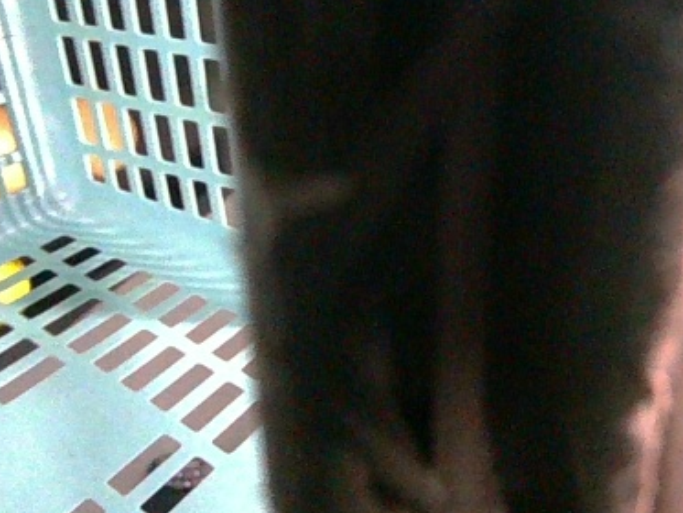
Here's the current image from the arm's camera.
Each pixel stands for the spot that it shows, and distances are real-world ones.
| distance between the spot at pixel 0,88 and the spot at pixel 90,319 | 0.104m |
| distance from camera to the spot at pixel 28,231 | 0.348m |
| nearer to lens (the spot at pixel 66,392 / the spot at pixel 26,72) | the spot at pixel 66,392 |
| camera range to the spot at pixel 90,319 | 0.305m |
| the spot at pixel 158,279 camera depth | 0.322m |
